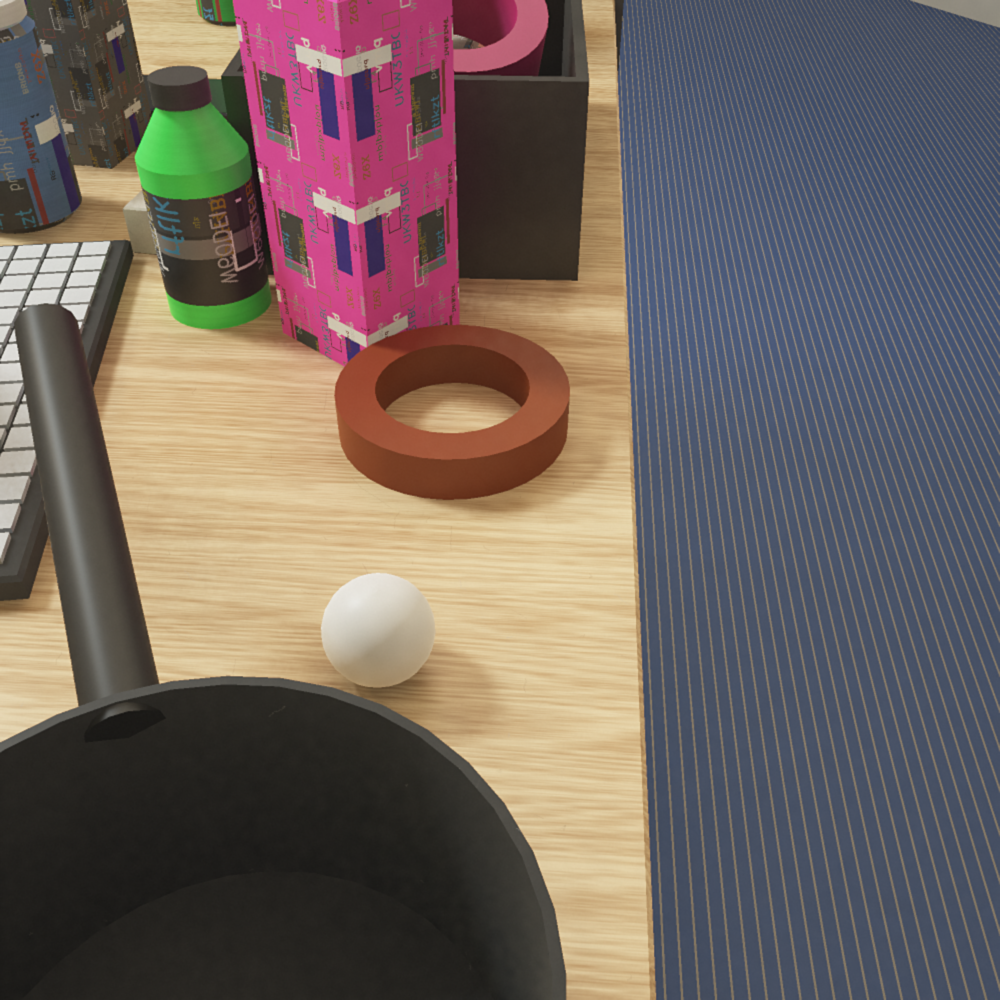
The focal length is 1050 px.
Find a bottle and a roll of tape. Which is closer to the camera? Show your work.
Bottle: pixel (201, 205), depth ≈ 55.2 cm
Roll of tape: pixel (452, 454), depth ≈ 47.4 cm
Compare the depths: 47.4 < 55.2
Answer: roll of tape
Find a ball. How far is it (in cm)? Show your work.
Location: (378, 630)
Edges: (338, 671), (418, 590)
Size in the image = √((418 − 338)² + (671 − 590)²) = 114 px
True size ≈ 4.1 cm
Distance = focal length × true size / size in the image = 1050 × 4.1 / 114 = 37.8 cm
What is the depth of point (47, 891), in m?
0.301
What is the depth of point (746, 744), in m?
1.361
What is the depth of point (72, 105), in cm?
73.9
